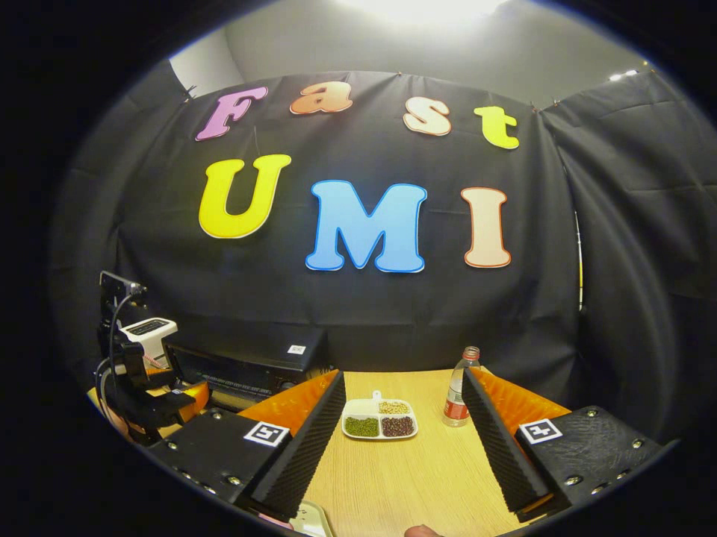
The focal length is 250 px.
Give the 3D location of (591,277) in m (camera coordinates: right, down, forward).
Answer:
(0.758, 0.027, 0.503)

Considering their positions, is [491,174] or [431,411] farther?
[491,174]

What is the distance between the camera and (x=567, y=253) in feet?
1.924

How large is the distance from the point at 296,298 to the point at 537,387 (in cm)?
89.8

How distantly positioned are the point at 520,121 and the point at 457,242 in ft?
2.456

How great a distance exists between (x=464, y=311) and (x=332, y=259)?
411mm

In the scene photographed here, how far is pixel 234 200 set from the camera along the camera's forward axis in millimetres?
629

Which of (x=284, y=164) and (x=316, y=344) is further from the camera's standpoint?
(x=284, y=164)

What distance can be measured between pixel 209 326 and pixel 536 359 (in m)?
1.008

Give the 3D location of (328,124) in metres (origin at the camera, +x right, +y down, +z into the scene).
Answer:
(-0.124, -0.534, 0.648)

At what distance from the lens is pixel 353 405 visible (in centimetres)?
45.7

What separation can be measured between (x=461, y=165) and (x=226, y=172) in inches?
29.76

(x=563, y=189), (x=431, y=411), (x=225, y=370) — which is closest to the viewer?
(x=225, y=370)

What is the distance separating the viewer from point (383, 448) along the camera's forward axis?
31.6 cm

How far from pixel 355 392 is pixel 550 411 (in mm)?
565

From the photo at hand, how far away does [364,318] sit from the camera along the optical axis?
2.097 ft

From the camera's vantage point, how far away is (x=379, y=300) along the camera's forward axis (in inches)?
25.16

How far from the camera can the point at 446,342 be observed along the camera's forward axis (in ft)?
2.097

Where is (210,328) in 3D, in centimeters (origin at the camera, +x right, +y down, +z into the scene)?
(-36.9, 15.7, 48.3)

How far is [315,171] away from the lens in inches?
25.14

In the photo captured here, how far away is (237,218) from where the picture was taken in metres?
0.625

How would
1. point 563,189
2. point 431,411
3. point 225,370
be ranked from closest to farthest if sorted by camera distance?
point 225,370 → point 431,411 → point 563,189

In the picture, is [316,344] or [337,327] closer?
[316,344]
